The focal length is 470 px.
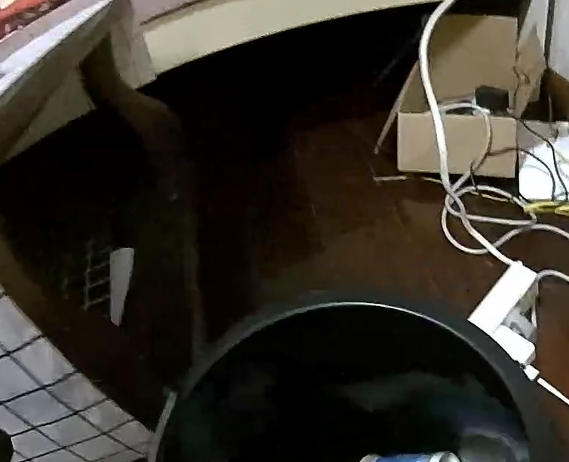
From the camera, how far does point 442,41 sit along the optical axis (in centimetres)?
85.6

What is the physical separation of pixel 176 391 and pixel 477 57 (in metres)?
0.848

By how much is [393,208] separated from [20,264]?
0.597 metres

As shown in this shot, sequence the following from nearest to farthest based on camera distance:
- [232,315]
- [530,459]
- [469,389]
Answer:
[530,459] < [469,389] < [232,315]

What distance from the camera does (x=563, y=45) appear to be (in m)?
0.785

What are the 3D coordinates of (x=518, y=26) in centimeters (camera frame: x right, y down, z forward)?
(42.7, -44.3, 79.1)

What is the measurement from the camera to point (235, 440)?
0.328 meters

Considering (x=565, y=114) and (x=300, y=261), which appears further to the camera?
(x=565, y=114)

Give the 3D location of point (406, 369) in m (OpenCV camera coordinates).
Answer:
(0.092, 0.105, 0.331)

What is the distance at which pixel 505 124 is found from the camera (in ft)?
2.178

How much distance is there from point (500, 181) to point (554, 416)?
0.419 meters

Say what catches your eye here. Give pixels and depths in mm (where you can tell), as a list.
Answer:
- cardboard box [455, 128]
- black round trash bin [229, 377]: 314 mm
- power strip [504, 309]: 464 mm

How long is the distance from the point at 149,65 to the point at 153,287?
0.344 metres

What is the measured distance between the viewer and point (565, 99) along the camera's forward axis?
0.818m

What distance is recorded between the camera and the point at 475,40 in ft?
2.715

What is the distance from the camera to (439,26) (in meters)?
0.847

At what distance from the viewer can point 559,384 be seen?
0.439m

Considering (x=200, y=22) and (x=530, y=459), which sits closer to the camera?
(x=530, y=459)
